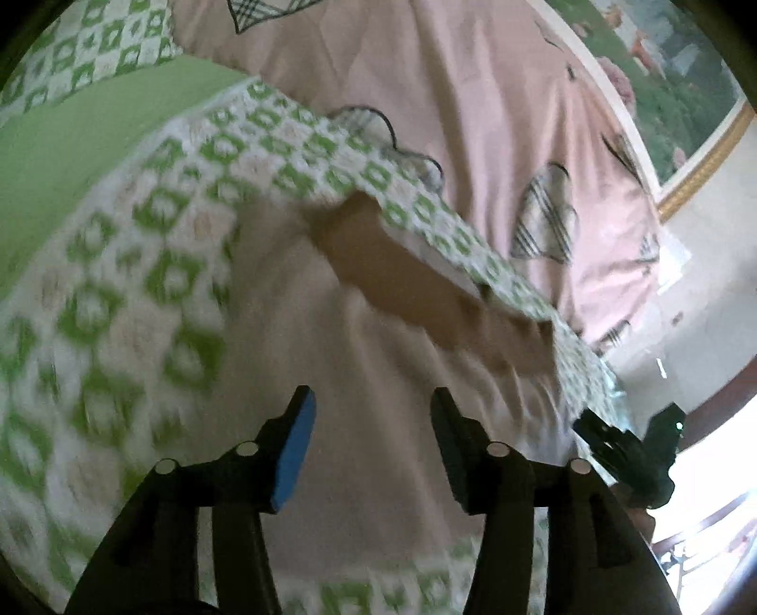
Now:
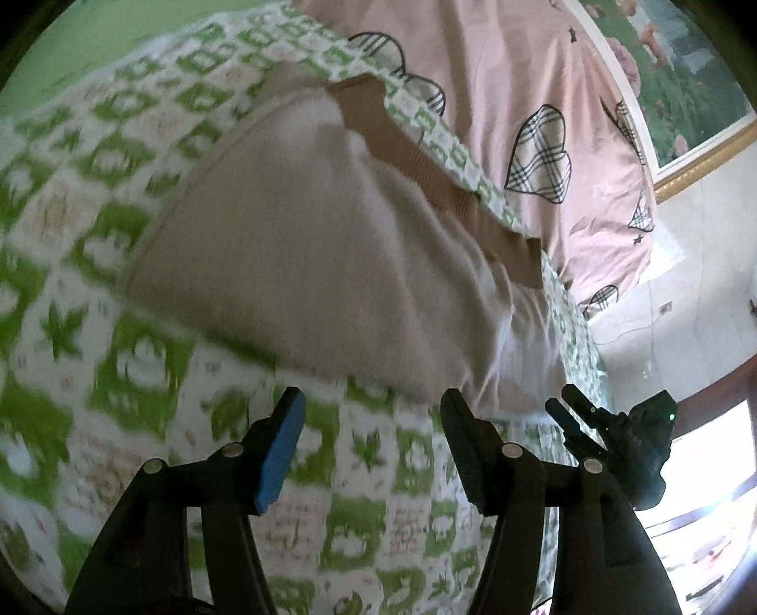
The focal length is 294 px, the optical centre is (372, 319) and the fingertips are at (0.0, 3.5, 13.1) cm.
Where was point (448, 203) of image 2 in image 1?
[456, 333]
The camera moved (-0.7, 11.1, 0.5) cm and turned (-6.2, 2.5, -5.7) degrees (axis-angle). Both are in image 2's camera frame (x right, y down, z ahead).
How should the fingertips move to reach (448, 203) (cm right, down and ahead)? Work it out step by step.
Match in image 1: (456, 333)
Lens distortion: too large to triangulate
Estimated depth ~ 30.3 cm
Right of the camera ~ 8.5 cm
Down from the camera ~ -13.0 cm
Offset = (right, down, depth) - fingertips = (8.5, -13.0, 30.3) - (0.0, 3.5, 13.1) = (8.5, -16.5, 17.2) cm
Between the fingers? no
